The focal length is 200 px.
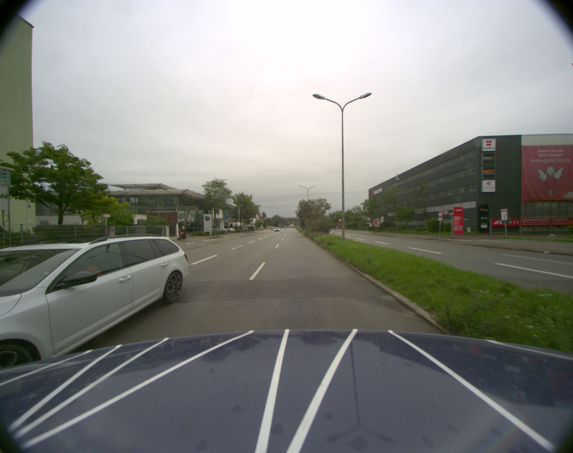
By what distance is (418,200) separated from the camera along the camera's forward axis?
37479mm

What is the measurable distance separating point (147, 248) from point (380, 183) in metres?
58.2

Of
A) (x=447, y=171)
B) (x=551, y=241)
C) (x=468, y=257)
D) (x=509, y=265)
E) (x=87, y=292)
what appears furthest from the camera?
(x=447, y=171)

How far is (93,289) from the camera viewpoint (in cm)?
245

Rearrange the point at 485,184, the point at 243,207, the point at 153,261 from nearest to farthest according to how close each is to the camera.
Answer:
1. the point at 153,261
2. the point at 485,184
3. the point at 243,207

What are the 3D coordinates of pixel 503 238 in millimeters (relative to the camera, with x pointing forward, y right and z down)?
(16756, 17996, 806)

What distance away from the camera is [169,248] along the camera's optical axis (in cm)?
466

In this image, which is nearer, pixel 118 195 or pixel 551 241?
pixel 551 241

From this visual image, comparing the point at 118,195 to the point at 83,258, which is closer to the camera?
the point at 83,258

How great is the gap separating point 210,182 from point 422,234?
112ft

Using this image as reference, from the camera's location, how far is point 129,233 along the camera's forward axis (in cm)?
2217

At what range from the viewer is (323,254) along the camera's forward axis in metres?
10.3

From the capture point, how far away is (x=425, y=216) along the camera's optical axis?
31831mm

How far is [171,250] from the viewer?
4.66 metres

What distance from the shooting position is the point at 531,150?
2496cm

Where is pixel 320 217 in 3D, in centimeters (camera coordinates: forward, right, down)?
(2671, 435, -150)

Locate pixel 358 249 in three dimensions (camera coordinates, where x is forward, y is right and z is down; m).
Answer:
(8.87, 3.14, 0.91)

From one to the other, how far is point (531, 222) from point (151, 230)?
149 ft

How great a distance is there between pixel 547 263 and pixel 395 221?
1564 inches

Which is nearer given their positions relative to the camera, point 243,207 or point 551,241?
point 551,241

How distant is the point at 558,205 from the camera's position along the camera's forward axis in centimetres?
2496

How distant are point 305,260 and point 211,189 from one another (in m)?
30.5

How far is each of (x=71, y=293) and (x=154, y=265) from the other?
1.56 m
